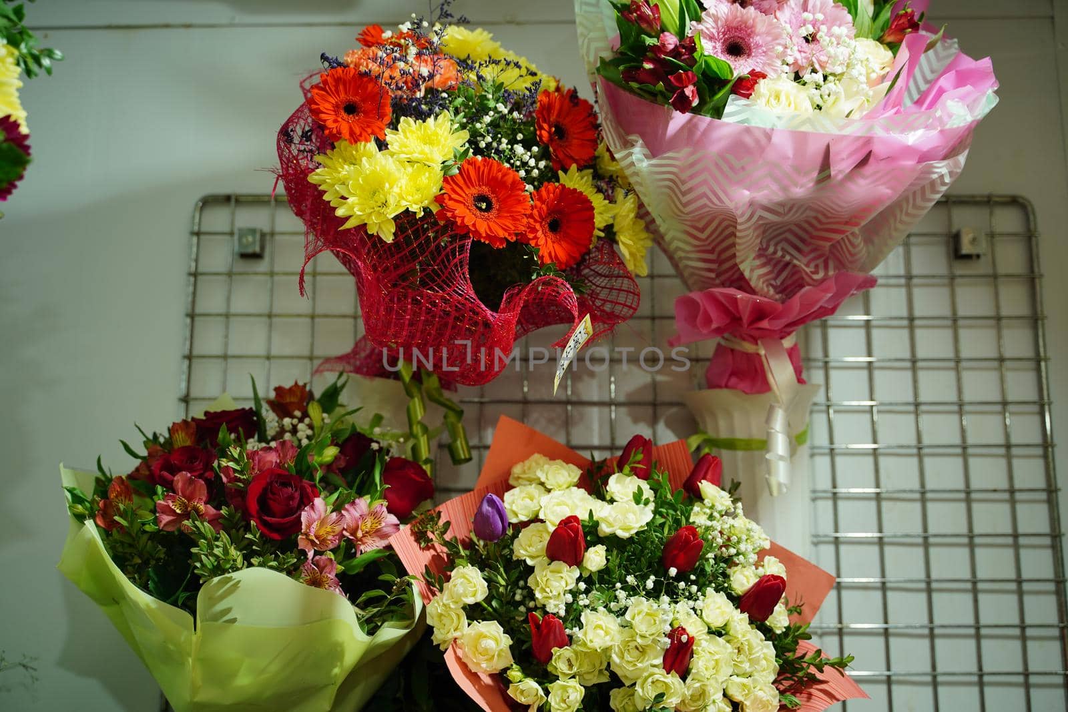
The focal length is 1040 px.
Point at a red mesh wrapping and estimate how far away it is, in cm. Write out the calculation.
Pixel: (438, 282)
Edges: (291, 205), (595, 336)
Span in the image = sqrt((595 - 291)**2 + (336 - 205)**2) = 331 px
Actual span ~ 31.6 cm
Depth = focal length * actual span / span in the image = 1040 * 31.6 / 331 = 99.3 cm
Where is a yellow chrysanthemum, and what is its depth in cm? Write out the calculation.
Pixel: (631, 233)
Edges: (621, 189), (640, 275)
Span in the image = sqrt((640 - 621)**2 + (275 - 189)**2) = 88 px
Actual span ~ 9.0 cm
Depth = focal length * actual span / span in the image = 1040 * 9.0 / 88 = 106.4 cm
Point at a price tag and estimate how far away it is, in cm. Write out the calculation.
Pixel: (573, 349)
Edges: (553, 394), (589, 315)
Span in the image = sqrt((589 - 553)**2 + (394 - 315)**2) = 87 px
Actual span ~ 8.2 cm
Depth = focal length * actual span / span in the image = 1040 * 8.2 / 87 = 98.0 cm
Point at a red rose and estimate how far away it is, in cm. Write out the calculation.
Pixel: (278, 502)
Edges: (261, 530), (295, 475)
Span in the image = sqrt((295 - 261)**2 + (530 - 475)**2) = 65 px
Actual span ~ 5.7 cm
Depth = focal length * actual span / span in the image = 1040 * 5.7 / 65 = 91.2 cm
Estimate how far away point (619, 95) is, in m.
1.013
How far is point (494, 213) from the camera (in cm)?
95.3
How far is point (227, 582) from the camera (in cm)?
85.0
